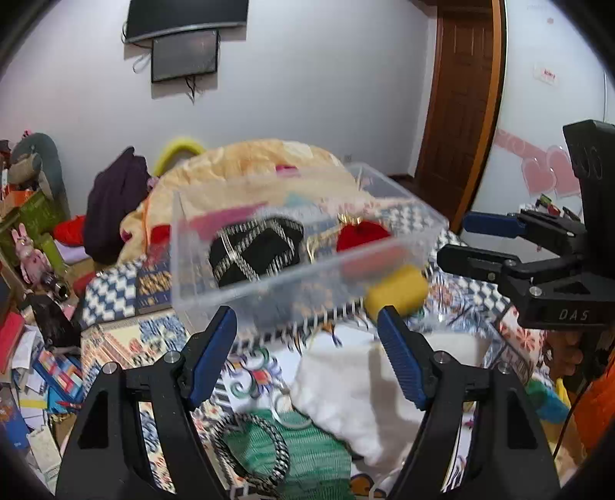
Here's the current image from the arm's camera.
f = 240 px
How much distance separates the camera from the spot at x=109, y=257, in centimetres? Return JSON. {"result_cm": 58.0}
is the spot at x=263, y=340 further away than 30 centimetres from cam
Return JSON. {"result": false}
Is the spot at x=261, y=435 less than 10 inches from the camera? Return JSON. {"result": true}
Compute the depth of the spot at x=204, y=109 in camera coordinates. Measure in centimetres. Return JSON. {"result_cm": 117.7}
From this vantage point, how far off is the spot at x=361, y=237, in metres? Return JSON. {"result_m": 0.268}
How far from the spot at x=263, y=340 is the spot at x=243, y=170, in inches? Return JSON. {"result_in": 25.7}
